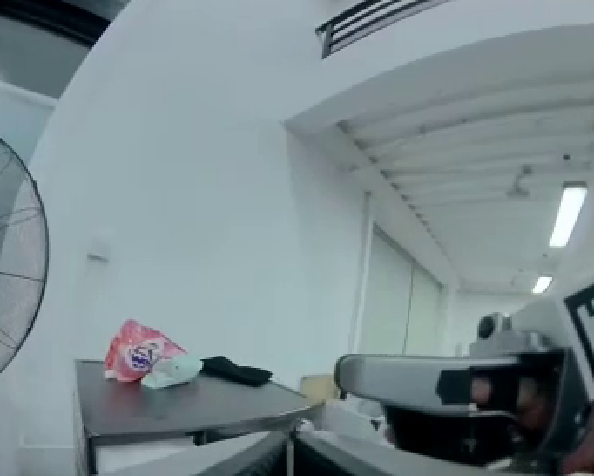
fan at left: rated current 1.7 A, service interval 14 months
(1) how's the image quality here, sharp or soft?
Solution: It's a bit soft and hazy, with fine detail blurred.
(2) Which is farther from the spot the photo was taken from, the spot at pixel [408, 143] or the table at [182, 408]?
Solution: the spot at pixel [408, 143]
(3) Tell me the distance from the viewpoint to the spot at pixel [157, 197].
Solution: 1.17 m
(4) Can you tell how far the spot at pixel [140, 309] is from the camera?
Solution: 1.03 m
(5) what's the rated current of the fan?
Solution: The fan is rated at 1.7 A.
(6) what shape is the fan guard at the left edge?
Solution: It looks round, though only part of it is in frame.
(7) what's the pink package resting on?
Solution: a dark tabletop
